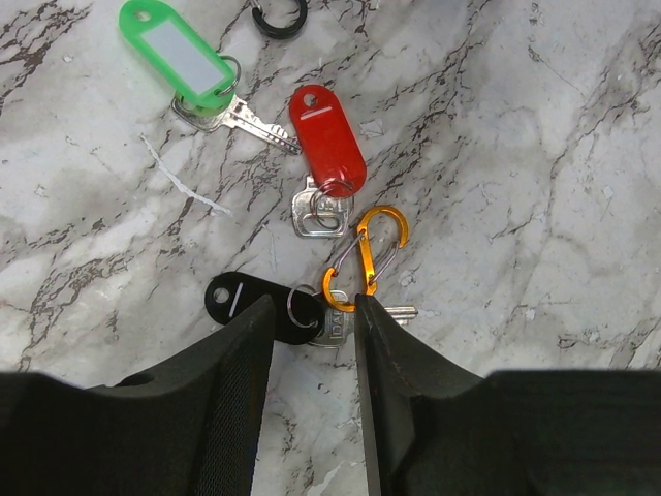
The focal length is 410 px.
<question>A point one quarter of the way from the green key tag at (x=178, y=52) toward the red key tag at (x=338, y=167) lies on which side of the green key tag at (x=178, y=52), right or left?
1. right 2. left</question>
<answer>1.</answer>
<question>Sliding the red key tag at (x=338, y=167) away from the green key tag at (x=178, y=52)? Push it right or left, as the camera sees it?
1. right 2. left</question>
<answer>1.</answer>
